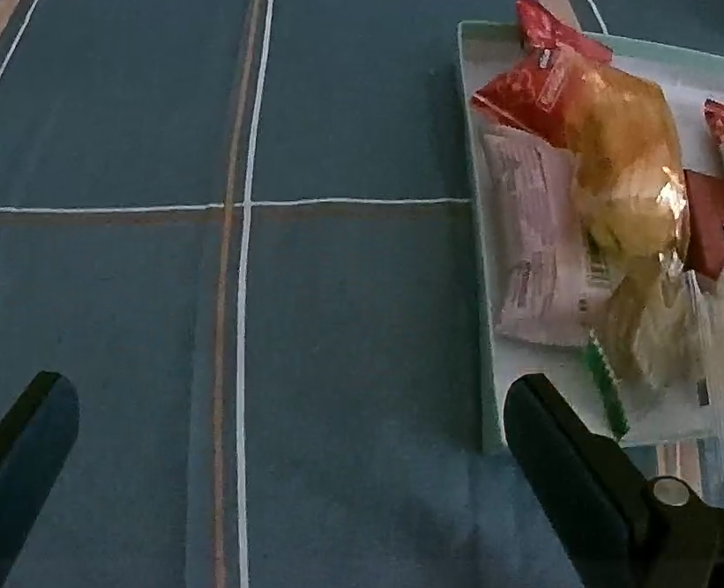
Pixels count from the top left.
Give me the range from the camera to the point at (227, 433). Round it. 22 centimeters
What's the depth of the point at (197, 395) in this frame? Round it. 23 centimeters
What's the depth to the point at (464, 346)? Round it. 24 centimeters
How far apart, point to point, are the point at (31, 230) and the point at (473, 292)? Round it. 24 centimeters
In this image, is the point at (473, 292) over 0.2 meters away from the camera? yep
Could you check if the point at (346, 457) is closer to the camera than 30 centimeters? yep
